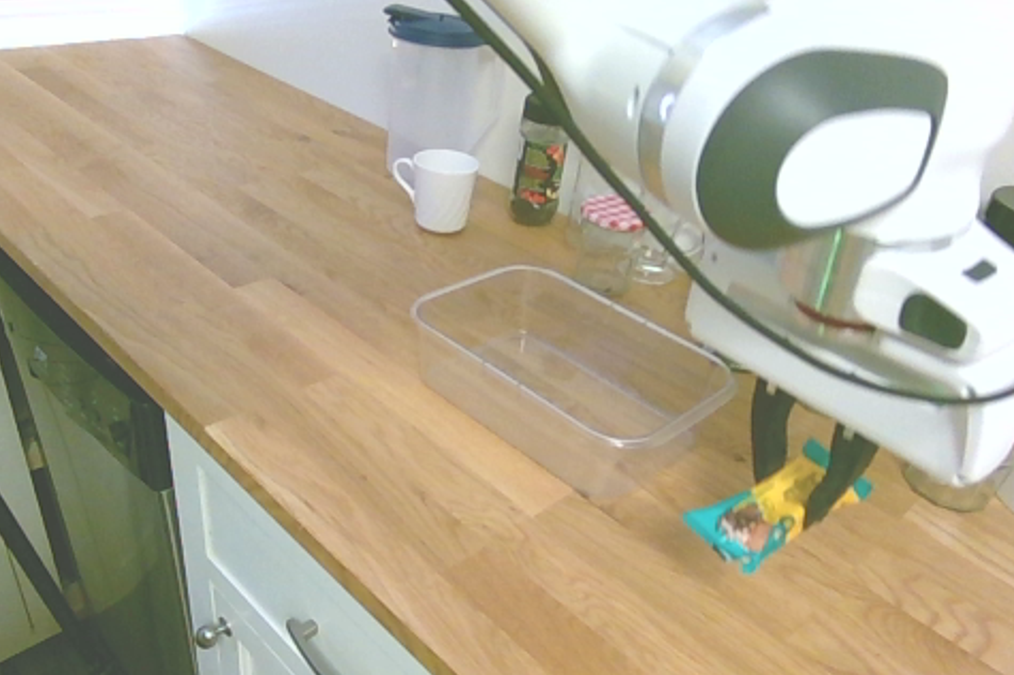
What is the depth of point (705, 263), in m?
0.508
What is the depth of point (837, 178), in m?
0.326
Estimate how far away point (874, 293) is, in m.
0.401
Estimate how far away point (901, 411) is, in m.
0.439
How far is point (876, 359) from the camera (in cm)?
44.1
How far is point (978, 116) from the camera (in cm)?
34.7
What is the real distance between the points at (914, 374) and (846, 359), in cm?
3.7
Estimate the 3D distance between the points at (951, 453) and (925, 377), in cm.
4.2
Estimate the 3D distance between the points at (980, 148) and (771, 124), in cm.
12.3
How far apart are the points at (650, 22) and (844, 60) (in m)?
0.092
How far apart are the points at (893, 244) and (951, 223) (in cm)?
2.6
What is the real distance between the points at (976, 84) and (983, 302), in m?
0.095
